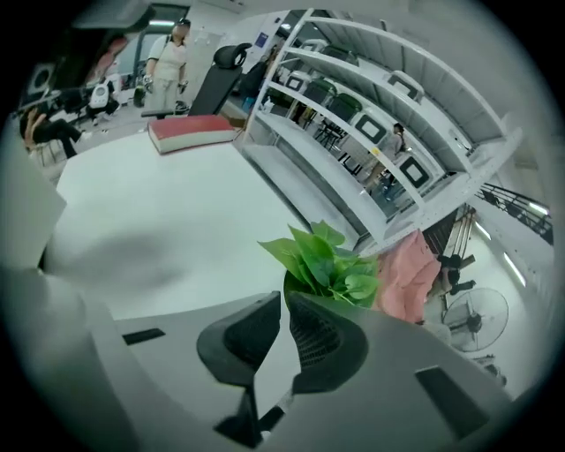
What's the distance between the point at (251, 199) and the point at (176, 306) in cm? -> Roughly 28.7 cm
In three-dimensional space, how far apart are the point at (318, 107) and the point at (363, 215) in cm? -> Roughly 100.5 cm
Which is nearer in depth, the point at (365, 174) or the point at (253, 272)? -> The point at (253, 272)
